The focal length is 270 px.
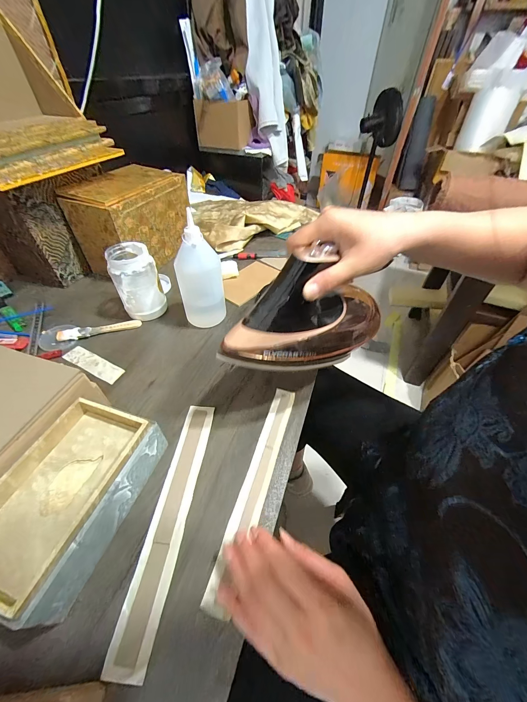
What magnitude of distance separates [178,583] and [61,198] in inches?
25.48

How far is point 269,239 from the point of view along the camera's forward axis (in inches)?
30.29

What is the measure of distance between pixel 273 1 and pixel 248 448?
1721mm

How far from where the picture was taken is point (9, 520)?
264 millimetres

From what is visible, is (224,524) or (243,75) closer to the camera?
(224,524)

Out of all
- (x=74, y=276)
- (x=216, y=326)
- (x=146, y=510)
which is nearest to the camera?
(x=146, y=510)

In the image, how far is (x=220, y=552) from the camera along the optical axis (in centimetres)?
27.8

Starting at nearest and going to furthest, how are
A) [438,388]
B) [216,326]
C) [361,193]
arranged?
[216,326], [438,388], [361,193]

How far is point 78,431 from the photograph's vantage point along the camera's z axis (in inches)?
12.63

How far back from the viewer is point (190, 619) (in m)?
0.25

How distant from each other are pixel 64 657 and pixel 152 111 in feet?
4.18

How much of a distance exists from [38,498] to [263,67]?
1504 millimetres

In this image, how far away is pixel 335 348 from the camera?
0.34 metres

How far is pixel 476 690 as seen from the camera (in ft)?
0.51

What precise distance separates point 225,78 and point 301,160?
56.1 cm

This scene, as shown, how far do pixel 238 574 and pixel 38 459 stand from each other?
24.0 centimetres

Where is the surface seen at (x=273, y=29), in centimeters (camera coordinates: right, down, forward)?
(3.7, -121.2, 102.5)

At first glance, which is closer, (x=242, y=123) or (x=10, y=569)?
(x=10, y=569)

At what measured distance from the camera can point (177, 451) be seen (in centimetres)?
35.8

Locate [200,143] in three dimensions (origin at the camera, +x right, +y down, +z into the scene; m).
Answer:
(-0.262, -0.868, 1.134)

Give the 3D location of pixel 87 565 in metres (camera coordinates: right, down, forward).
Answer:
(-0.165, 0.202, 0.255)

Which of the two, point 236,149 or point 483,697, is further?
point 236,149

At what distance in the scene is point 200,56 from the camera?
3.268 feet
